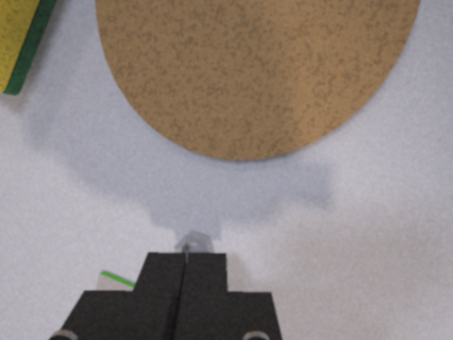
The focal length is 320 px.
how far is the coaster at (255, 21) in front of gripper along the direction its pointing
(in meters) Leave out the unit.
0.023

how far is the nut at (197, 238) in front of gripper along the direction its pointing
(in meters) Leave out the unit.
0.010

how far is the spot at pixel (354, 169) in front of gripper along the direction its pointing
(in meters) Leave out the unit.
0.010

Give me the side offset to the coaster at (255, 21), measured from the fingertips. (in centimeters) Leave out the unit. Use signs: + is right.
+2.2

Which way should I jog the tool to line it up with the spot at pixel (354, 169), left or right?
right

